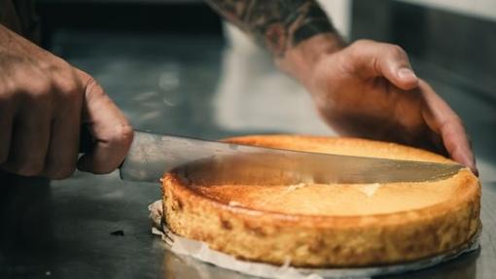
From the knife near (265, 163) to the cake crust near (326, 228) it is 11.9 centimetres.
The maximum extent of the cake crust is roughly 21.3 centimetres.
